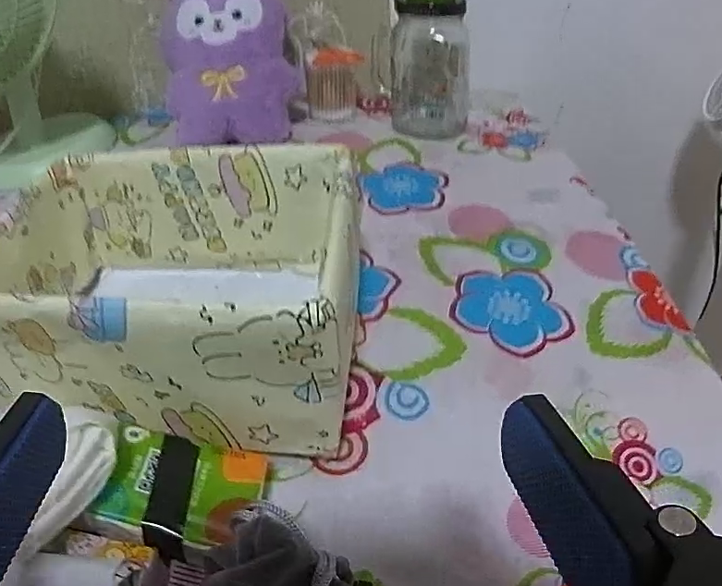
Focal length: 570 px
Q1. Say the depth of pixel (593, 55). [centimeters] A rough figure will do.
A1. 66

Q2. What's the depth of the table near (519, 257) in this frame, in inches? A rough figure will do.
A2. 16

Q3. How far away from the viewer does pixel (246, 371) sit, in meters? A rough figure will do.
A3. 0.23

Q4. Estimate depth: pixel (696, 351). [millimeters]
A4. 325

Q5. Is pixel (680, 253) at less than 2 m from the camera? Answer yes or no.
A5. Yes

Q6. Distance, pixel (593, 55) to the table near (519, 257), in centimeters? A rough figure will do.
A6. 42

